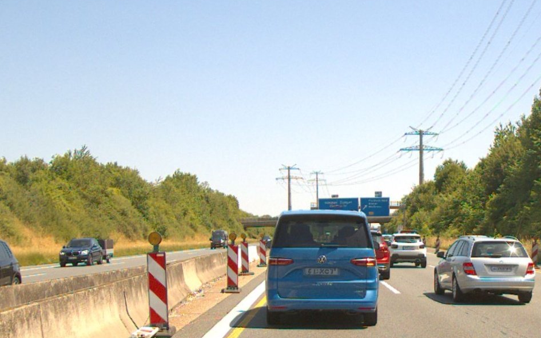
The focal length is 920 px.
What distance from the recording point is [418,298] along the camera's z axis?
21696 millimetres

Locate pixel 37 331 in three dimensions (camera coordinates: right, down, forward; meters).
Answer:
(-2.26, 1.51, 9.11)

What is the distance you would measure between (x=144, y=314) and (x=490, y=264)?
8.78 metres

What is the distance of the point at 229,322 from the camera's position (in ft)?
52.1

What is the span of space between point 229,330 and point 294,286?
124 cm

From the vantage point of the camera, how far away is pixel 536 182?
7038cm

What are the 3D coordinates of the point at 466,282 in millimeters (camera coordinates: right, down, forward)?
(4267, 2340, 19746)

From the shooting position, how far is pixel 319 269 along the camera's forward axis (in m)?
14.8

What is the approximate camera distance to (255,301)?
20708mm

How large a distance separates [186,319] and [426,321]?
4279 millimetres

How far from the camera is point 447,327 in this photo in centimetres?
1486

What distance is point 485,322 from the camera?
15558mm

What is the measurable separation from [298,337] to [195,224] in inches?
90.0

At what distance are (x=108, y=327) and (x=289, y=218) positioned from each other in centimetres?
380

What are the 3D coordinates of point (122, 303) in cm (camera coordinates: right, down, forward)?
(-215, 187, 1357)

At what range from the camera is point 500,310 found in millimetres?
18065

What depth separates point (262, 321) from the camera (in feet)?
52.5

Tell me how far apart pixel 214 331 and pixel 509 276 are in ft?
26.1
